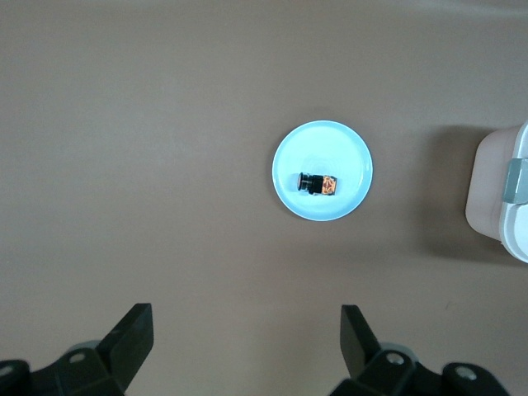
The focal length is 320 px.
The breadth of the light blue plate is about 186 millimetres.
